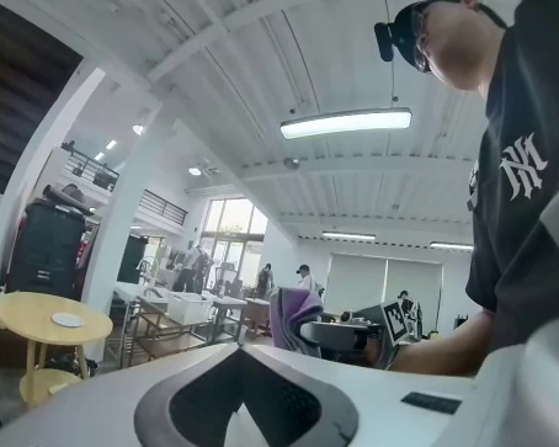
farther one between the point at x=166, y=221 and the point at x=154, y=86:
The point at x=166, y=221.
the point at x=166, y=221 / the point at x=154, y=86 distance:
4.95 m.
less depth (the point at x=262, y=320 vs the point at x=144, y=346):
The point at x=144, y=346.
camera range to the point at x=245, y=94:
1.75 m.
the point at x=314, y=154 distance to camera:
2.49 m.
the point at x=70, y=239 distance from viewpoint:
0.96 m.
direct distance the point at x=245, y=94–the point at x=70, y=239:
2.15 m.
